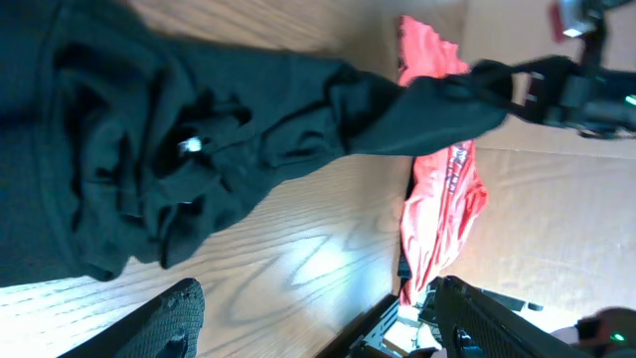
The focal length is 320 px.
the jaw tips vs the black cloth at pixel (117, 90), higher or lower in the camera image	lower
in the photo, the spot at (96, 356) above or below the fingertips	below
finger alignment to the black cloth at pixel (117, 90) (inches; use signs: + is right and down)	-4.7, -1.4
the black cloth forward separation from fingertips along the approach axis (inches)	4.8
